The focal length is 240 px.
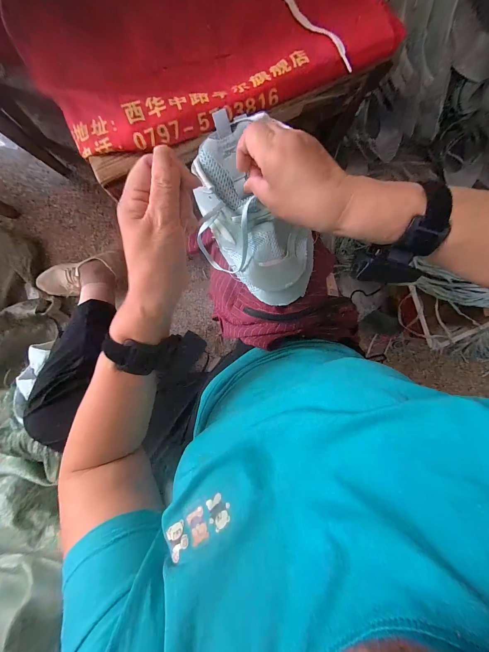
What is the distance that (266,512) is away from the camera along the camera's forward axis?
0.622ft

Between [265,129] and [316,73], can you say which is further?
[316,73]

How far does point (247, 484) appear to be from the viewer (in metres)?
0.207

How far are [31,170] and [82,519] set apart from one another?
923 millimetres

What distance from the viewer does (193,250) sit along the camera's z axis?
420 mm

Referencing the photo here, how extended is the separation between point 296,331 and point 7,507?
0.753m

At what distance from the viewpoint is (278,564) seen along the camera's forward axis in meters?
0.165

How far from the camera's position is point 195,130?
1.001 feet

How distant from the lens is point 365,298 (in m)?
0.751

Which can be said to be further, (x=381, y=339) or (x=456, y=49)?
(x=381, y=339)

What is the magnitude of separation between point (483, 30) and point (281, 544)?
2.755 ft

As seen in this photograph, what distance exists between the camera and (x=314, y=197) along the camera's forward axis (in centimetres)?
22.4

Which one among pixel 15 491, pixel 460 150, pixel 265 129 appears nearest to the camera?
pixel 265 129

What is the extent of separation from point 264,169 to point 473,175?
0.840 m

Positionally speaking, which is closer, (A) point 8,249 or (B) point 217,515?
(B) point 217,515

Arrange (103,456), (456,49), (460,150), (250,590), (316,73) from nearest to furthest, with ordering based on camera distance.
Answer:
(250,590) → (103,456) → (316,73) → (456,49) → (460,150)

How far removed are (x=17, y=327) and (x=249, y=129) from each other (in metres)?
0.858

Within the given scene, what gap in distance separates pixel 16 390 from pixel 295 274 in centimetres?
74.2

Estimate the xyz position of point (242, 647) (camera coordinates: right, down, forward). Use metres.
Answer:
(-0.001, 0.184, 0.140)

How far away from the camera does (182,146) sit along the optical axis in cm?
31.3

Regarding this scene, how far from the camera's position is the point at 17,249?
696mm

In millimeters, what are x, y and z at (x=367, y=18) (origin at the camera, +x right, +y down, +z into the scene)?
(152, -380, 302)

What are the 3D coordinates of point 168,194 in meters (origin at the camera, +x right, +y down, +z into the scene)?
(-0.064, -0.111, 0.205)
